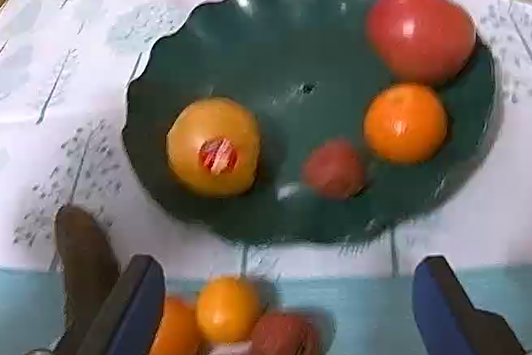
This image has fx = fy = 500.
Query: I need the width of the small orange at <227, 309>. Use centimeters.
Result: It's about 3.1 cm across.
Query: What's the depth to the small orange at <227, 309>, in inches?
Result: Close to 8.7 in.
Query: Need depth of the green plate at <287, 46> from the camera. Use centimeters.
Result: 36.6 cm.
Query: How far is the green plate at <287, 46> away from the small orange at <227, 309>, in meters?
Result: Roughly 0.208 m.
